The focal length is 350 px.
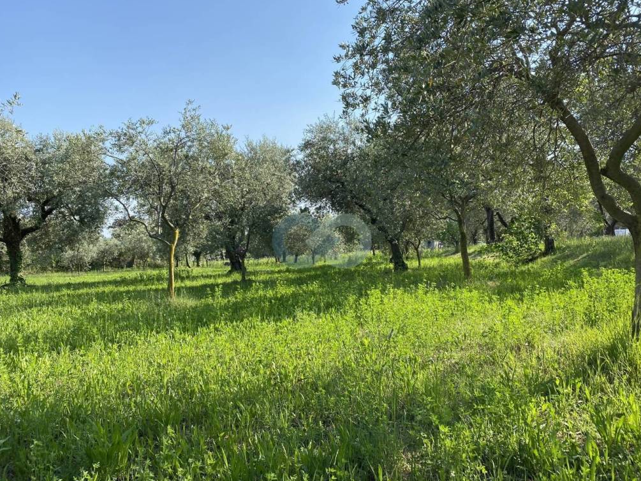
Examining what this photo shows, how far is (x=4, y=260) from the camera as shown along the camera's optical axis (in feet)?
135

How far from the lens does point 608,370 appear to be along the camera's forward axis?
4129 mm

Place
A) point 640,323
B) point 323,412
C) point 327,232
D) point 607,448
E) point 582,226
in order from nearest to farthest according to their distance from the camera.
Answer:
point 607,448 < point 323,412 < point 640,323 < point 327,232 < point 582,226

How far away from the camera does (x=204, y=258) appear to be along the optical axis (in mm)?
72555

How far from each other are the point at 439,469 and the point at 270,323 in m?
5.26

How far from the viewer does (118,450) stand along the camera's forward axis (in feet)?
9.99

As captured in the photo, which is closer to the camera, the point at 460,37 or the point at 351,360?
the point at 460,37

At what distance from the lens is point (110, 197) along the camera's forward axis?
12.7m

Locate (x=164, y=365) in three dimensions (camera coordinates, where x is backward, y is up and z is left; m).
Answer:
(-5.15, -1.84, 2.30)

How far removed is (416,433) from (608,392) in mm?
2094

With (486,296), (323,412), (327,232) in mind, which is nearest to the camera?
(323,412)

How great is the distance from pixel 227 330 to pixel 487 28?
6.45 m

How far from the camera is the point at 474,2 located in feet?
12.8

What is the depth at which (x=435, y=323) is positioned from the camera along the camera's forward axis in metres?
6.61

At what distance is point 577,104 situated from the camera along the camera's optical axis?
19.3 feet

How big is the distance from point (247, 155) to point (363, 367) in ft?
59.3

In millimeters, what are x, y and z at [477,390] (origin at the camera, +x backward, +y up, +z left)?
(-3495, -1505, -1571)

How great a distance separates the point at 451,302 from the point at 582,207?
4206mm

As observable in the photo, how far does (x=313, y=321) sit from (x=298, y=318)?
0.50 meters

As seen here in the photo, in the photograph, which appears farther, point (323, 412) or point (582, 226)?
point (582, 226)

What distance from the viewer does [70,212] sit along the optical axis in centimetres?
2090

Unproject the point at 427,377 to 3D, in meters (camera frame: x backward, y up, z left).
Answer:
(-4.25, -1.67, -1.30)

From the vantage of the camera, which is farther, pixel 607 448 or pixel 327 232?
pixel 327 232
